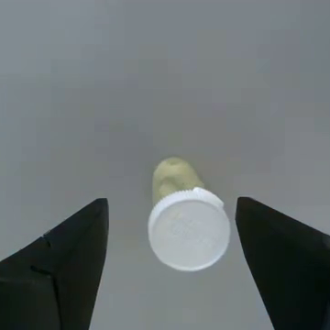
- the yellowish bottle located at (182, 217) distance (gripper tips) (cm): 1.6
